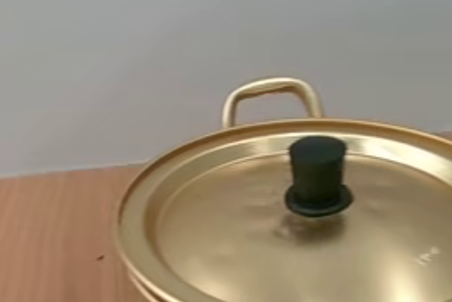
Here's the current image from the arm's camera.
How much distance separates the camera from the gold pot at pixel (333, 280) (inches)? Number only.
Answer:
9.5
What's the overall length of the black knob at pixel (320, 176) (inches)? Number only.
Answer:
1.3
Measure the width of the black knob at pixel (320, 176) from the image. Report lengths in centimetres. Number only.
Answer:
2.0
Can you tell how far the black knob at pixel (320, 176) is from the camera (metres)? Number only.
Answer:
0.261
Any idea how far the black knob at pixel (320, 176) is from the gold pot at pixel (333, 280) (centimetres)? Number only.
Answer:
4.3
